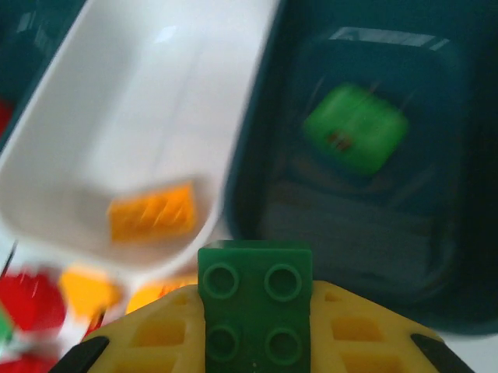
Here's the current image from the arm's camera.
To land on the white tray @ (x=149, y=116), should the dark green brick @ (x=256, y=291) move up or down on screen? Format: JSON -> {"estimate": "up"}
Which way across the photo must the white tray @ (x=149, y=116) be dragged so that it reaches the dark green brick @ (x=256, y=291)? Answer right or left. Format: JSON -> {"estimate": "right"}
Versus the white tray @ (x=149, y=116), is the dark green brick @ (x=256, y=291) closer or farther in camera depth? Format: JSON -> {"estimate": "closer"}
